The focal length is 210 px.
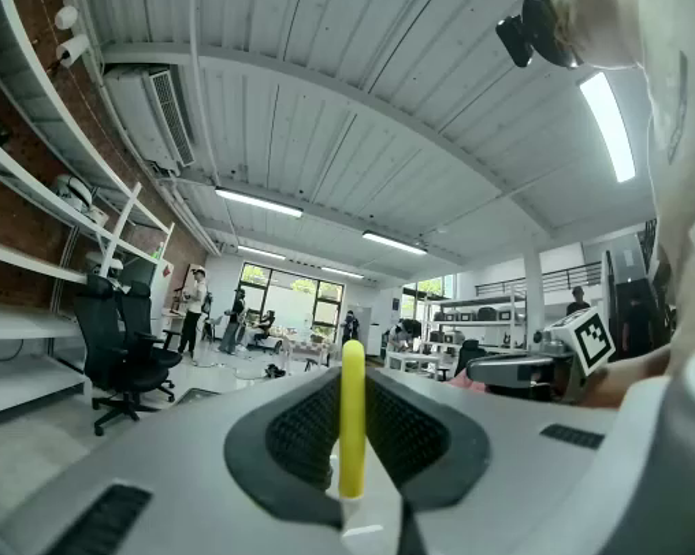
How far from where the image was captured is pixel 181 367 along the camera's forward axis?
263.5cm

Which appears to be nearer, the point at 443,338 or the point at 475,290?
the point at 443,338

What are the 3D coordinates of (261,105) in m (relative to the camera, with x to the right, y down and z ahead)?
(-0.827, -1.632, 1.533)

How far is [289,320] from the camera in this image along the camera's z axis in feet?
17.130

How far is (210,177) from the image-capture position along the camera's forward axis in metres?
2.119

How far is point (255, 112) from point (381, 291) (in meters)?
4.872

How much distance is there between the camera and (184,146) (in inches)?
68.41

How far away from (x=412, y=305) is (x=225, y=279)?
519.2cm

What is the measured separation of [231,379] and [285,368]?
1.155 metres

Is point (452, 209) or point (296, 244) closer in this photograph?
point (452, 209)

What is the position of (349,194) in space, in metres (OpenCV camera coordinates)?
(0.027, -1.189, 2.826)

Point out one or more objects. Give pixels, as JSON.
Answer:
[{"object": "yellow handle", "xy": [350, 425]}]

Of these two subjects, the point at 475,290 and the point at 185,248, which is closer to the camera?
the point at 185,248

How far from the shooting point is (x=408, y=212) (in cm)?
299.0

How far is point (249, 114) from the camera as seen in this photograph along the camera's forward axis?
1.623 meters

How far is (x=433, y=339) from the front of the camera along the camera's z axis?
4167 millimetres

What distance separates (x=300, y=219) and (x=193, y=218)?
2083mm

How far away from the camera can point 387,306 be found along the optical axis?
5.584 meters
